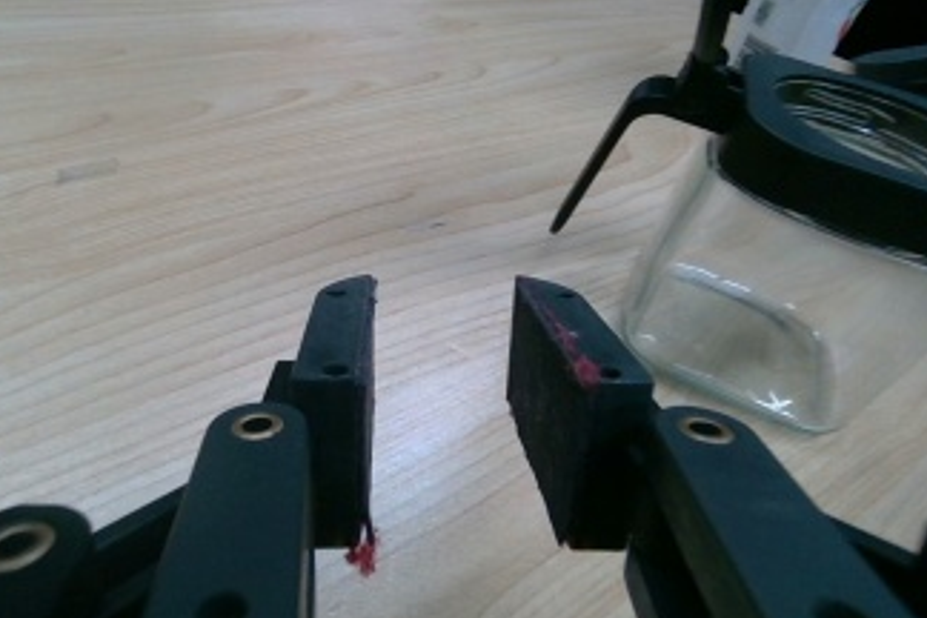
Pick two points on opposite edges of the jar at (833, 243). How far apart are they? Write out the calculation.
True size ≈ 10.1 cm
Edges: (751, 408), (907, 96)
Size in the image = √((907 - 751)² + (408 - 96)²) = 349 px
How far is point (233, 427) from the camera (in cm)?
7.0
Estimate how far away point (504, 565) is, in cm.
14.4
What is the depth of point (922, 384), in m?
0.215
